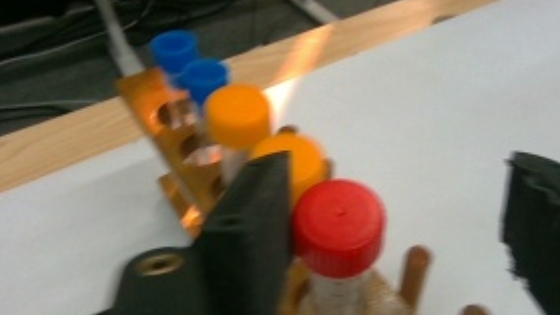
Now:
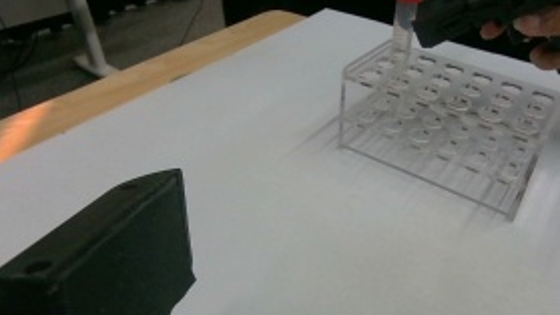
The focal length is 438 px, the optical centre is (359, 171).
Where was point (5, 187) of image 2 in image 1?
[317, 95]
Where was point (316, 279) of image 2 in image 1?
out of view
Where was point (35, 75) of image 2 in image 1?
[254, 3]
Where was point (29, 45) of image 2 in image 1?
out of view
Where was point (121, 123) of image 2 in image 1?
[403, 54]
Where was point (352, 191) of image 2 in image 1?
out of view
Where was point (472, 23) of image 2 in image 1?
out of view
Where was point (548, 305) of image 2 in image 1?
out of view
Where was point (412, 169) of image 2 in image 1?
out of view
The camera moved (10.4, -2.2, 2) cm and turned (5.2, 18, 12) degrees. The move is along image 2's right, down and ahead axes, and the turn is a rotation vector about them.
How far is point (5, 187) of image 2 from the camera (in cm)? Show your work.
In image 1: (317, 95)
Lens distortion: small
Without the rotation = (317, 95) rotated by (-5.2, -18, -12) degrees = (159, 157)
Parallax in x = 159 - 5 = 154 px
Pixels from centre = 159 - 359 = -200 px
Depth = (focal length · move right - pixels from centre · move ahead) / parallax = (438 · 10.4 - (-200) · 2) / 154 = (4555.2 - (-400)) / 154 = 4955.2 / 154 = 32.2 cm
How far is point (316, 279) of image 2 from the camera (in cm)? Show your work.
In image 1: out of view, so can't triangulate
Depth by eye ≈ 26.8 cm
